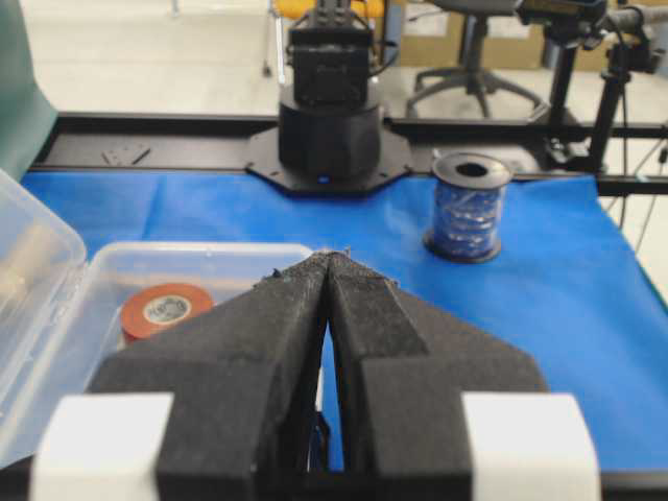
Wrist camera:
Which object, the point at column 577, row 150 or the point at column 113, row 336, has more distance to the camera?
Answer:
point at column 577, row 150
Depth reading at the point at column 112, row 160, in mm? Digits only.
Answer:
803
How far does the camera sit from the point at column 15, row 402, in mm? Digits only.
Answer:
389
